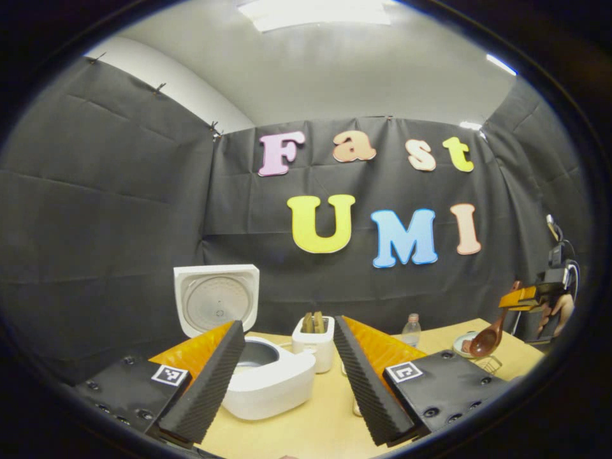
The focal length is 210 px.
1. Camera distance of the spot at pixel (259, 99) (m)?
approximately 2.59 m
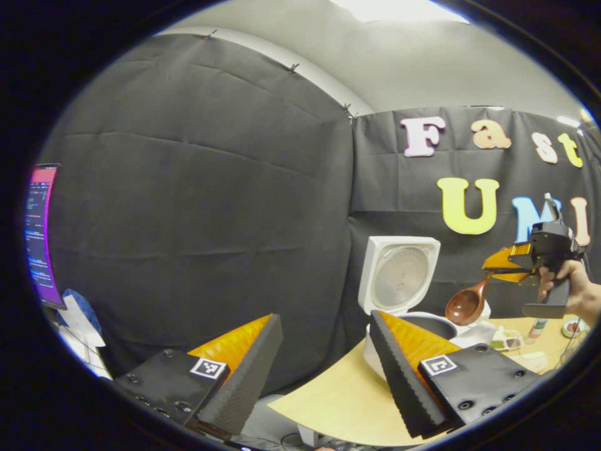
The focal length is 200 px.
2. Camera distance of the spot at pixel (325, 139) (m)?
approximately 1.13 m
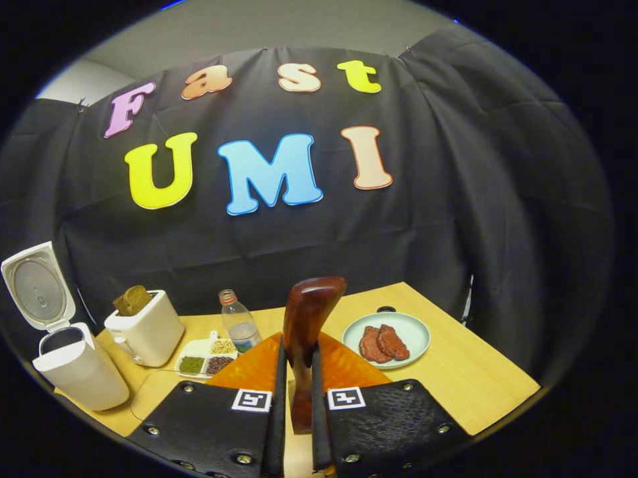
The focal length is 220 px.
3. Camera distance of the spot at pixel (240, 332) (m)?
approximately 0.35 m
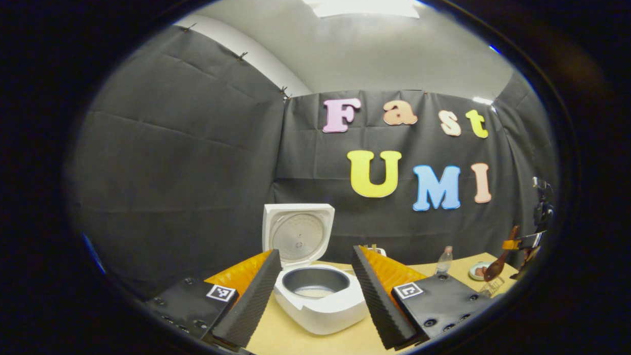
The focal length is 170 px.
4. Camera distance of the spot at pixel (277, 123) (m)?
approximately 1.32 m
